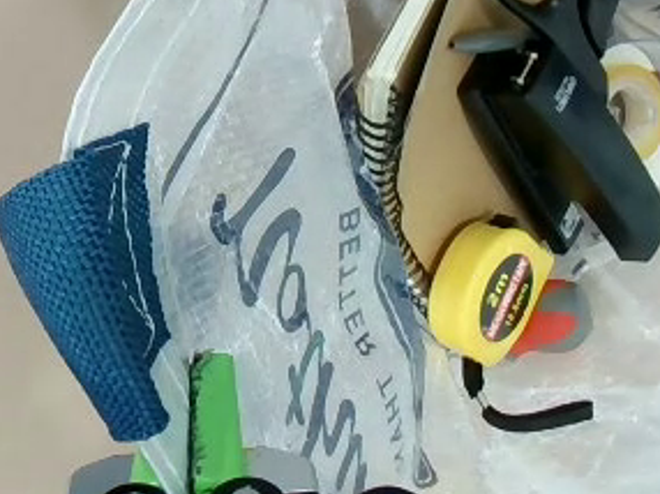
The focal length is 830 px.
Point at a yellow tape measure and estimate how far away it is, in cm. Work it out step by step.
Location: (495, 268)
Edges: (454, 350), (516, 226)
Apparent size = √((516 − 454)² + (350 − 226)²) = 139 px
Physical size ≈ 3.6 cm
Distance from the camera = focal length × physical size ÷ apparent size = 830 × 3.6 ÷ 139 = 21.5 cm
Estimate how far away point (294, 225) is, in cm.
15.2
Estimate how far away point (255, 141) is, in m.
0.140
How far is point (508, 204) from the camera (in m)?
0.218
